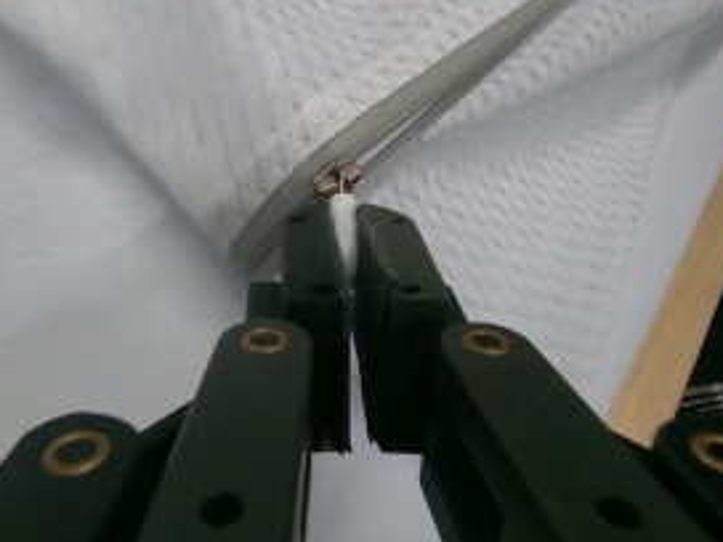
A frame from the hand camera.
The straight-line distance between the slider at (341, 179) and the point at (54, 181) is 6.8 centimetres.
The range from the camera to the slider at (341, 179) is 12.7 centimetres.
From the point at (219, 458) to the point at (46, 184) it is 10.2 centimetres.
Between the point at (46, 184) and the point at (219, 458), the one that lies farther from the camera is the point at (46, 184).
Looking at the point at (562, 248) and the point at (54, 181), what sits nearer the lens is the point at (54, 181).
